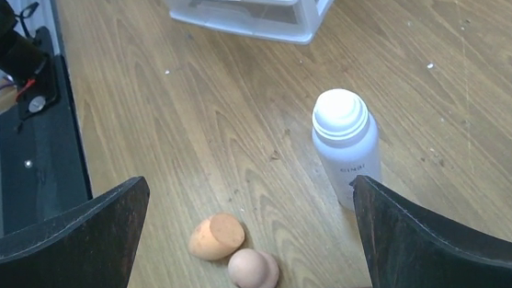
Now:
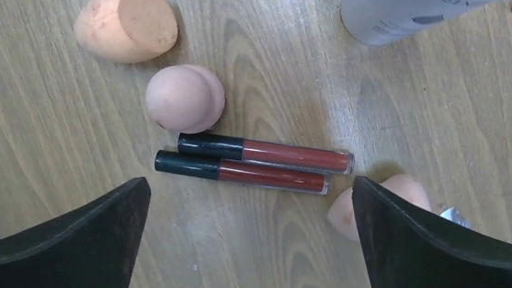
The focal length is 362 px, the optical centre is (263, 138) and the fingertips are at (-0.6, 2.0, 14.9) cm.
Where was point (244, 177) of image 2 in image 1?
out of view
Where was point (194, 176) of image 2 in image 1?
out of view
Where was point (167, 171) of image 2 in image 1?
out of view
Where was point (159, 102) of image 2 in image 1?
[236, 269]
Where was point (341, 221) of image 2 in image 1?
out of view
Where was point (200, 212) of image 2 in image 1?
out of view
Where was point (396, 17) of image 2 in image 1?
[345, 187]
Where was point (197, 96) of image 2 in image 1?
[256, 261]
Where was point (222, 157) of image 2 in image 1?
out of view
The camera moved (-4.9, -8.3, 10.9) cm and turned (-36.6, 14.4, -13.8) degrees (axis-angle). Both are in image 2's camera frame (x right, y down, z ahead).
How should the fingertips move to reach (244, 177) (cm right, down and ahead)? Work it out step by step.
In image 1: out of view, so can't triangulate
Depth ≈ 21.4 cm
Right of the camera = (x - centre x) · depth / focal length = (244 - 263) · 21.4 / 362 = -1.1 cm
Down from the camera = (y - centre y) · depth / focal length = (177 - 138) · 21.4 / 362 = 2.3 cm
From the fingertips = (right, down, depth) - fingertips = (-1.1, 2.3, 21.4) - (-0.6, 2.0, 14.9) = (-0.5, 0.3, 6.5) cm
If I closed now, would that point be between the fingertips? no
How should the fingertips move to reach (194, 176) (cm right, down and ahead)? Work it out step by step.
In image 1: out of view, so can't triangulate
Depth ≈ 21.7 cm
Right of the camera = (x - centre x) · depth / focal length = (194 - 263) · 21.7 / 362 = -4.1 cm
Down from the camera = (y - centre y) · depth / focal length = (176 - 138) · 21.7 / 362 = 2.3 cm
From the fingertips = (right, down, depth) - fingertips = (-4.1, 2.3, 21.7) - (-0.6, 2.0, 14.9) = (-3.5, 0.3, 6.8) cm
If I closed now, would that point be between the fingertips? no
